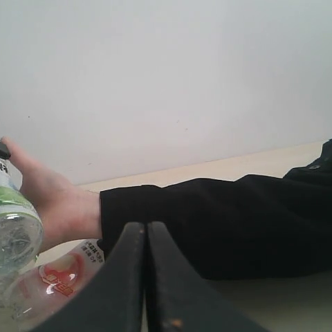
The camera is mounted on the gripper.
Looking down the gripper's axis, the fingertips are behind the black sleeve at (234,221) by 6.7 inches.
Compared with the jaws, the black sleeve at (234,221) is off to the right.
